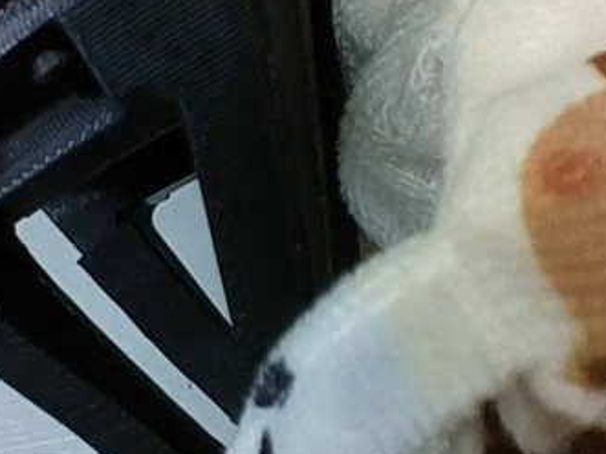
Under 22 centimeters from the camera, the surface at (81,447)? Yes
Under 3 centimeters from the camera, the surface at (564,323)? No
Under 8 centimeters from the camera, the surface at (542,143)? Yes
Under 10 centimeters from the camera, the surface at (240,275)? Yes
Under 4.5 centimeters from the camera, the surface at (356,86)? No
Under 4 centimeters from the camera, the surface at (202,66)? No
